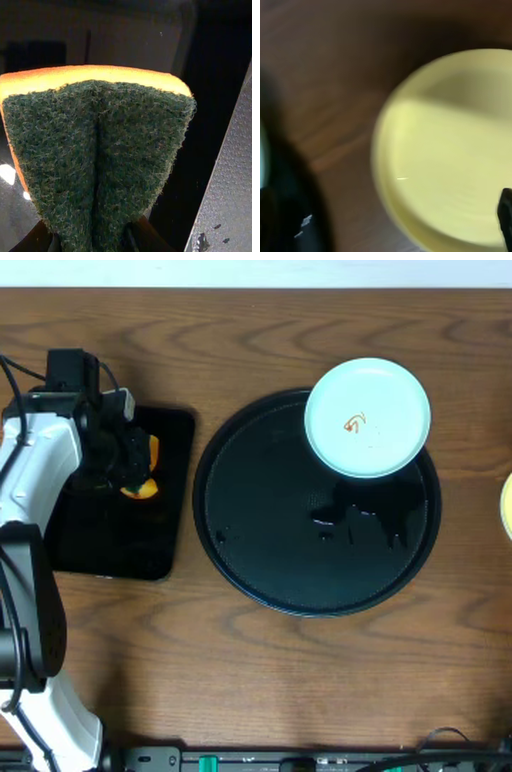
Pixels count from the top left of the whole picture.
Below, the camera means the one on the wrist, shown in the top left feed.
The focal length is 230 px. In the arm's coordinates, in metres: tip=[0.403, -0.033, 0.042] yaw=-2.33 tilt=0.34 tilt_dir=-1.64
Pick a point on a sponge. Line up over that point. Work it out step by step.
Sponge: at (95, 154)
Where the gripper would land: (91, 207)
Gap right in the picture ≈ -0.004 m
Gap up in the picture ≈ 0.031 m
Picture right, in the arm's axes = (cos(yaw), sin(yaw)) = (cos(-2.33), sin(-2.33)) = (-0.688, -0.725)
Picture up, in the arm's axes = (-sin(yaw), cos(yaw)) = (0.725, -0.688)
Move = gap right · picture right + gap up · picture up = -0.004 · (-0.688, -0.725) + 0.031 · (0.725, -0.688) = (0.025, -0.018) m
New position = tip + move = (0.403, -0.033) + (0.025, -0.018) = (0.428, -0.051) m
Distance to move = √(0.025² + (-0.018)²) = 0.031 m
Lined up already (within 0.02 m)? 0.031 ≥ 0.02, so no
